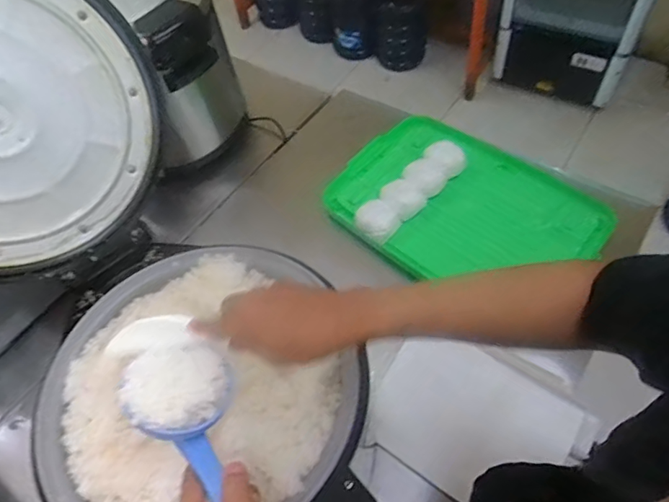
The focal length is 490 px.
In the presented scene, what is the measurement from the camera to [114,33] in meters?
0.608

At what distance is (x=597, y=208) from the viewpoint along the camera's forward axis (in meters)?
1.031

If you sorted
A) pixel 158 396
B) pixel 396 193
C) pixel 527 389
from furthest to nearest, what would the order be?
pixel 396 193 > pixel 527 389 > pixel 158 396

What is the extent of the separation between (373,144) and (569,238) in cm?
48.4

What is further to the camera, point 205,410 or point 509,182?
point 509,182

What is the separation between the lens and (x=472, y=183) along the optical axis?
1094 mm

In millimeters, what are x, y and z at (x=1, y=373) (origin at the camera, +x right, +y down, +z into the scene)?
(-677, 249, 988)

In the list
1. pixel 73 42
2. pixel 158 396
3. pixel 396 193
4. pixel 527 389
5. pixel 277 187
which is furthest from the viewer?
pixel 277 187

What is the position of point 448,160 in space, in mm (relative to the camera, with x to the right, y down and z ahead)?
(258, -206, 1105)

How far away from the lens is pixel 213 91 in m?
1.140

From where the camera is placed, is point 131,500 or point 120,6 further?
point 120,6

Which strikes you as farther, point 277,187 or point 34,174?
point 277,187

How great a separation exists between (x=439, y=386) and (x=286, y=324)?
0.540 m

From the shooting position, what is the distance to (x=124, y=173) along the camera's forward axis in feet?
2.082

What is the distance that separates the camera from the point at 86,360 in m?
0.573

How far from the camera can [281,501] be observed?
46.4 cm

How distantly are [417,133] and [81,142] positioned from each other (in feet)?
2.520

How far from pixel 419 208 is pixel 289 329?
673mm

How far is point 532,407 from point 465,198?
1.498ft

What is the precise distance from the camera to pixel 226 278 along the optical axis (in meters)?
0.640

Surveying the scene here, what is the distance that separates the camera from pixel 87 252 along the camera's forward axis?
627mm

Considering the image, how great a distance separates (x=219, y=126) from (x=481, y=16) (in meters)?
2.010

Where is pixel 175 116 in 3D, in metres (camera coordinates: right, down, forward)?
(-0.381, -0.322, 1.165)
